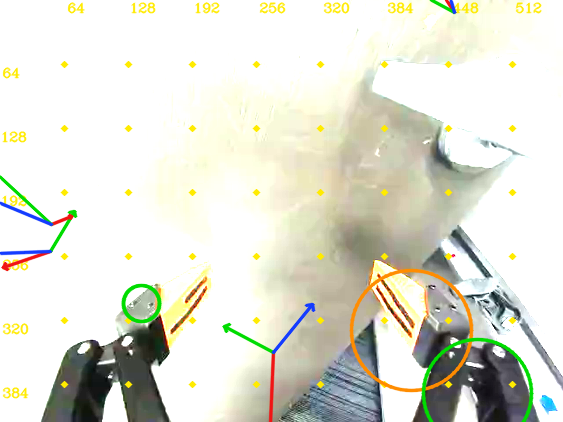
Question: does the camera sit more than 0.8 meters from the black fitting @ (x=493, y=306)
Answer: no

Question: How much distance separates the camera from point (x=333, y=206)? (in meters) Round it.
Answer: Somewhere near 0.19 meters.

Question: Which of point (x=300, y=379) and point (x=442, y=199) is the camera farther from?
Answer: Looks like point (x=300, y=379).

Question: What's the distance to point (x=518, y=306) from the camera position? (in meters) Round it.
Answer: It's 0.48 meters away.

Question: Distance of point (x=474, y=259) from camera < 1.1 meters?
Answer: yes

